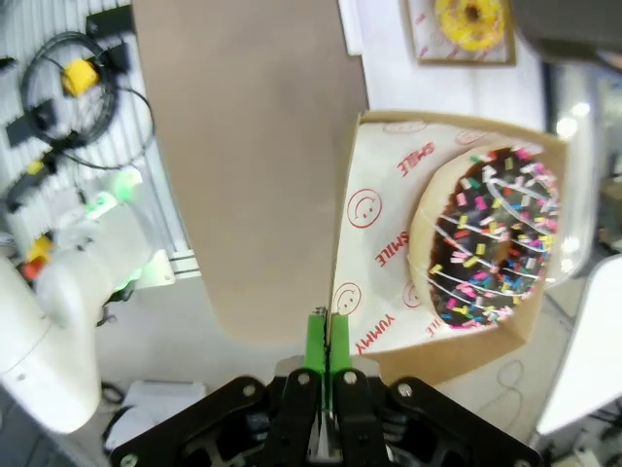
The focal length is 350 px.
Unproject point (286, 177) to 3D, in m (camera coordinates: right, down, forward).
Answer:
(-0.034, -0.084, 0.454)

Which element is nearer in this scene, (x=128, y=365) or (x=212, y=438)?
(x=212, y=438)

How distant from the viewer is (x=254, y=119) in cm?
42.1

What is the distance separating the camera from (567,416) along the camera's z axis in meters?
0.80

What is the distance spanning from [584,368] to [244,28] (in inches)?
41.37

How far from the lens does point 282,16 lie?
366mm

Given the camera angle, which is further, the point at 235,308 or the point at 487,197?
the point at 235,308

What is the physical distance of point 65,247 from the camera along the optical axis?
44.5cm

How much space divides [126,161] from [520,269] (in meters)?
0.62

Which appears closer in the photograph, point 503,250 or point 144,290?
point 503,250

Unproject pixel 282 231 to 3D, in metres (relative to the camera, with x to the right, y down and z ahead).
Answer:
(-0.041, -0.015, 0.487)

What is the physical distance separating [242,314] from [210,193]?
202 mm

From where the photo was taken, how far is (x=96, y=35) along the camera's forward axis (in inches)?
17.95

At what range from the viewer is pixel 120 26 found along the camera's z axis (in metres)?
0.46

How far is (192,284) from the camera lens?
5.107 ft

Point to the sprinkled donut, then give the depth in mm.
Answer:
(486, 238), 162 mm

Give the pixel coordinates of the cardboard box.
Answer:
(447, 368)

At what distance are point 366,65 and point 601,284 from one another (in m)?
0.66

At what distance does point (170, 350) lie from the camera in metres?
1.72
